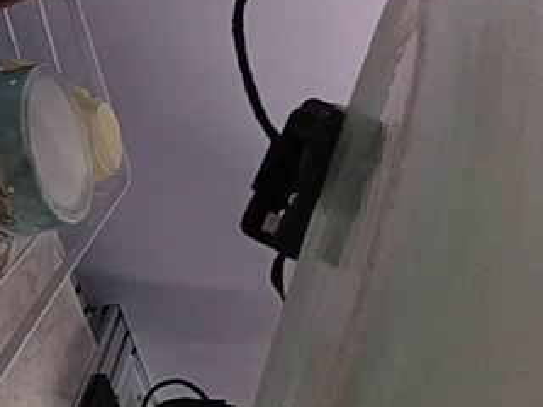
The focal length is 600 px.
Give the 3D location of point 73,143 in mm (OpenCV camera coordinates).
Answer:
(-92, -28, 269)

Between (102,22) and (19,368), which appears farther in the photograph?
(102,22)

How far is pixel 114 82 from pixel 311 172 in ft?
1.348

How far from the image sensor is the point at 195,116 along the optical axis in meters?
0.610

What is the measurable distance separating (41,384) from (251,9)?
40.9 cm

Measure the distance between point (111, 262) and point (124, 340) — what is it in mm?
109

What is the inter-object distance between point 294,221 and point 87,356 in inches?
17.70

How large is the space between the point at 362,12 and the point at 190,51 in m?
0.176

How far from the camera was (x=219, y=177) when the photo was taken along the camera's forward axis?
638mm

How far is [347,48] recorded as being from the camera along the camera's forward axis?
58.5cm

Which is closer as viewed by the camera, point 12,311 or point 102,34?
point 12,311

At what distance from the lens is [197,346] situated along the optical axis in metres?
0.745

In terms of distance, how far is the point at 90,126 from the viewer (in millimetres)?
410

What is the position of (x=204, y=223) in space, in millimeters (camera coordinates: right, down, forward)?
(-74, 22, 661)

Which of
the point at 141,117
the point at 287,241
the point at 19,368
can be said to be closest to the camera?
the point at 287,241

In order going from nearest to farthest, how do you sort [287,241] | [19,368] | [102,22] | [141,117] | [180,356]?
1. [287,241]
2. [19,368]
3. [102,22]
4. [141,117]
5. [180,356]

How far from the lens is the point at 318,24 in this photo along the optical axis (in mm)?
575

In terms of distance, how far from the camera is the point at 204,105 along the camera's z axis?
1.988 feet

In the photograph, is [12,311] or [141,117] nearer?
[12,311]

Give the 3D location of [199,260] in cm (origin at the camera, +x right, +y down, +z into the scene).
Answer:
(-8.2, 6.5, 68.3)

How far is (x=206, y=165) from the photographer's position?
0.632 m

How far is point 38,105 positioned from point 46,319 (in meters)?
0.352

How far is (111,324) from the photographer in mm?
694
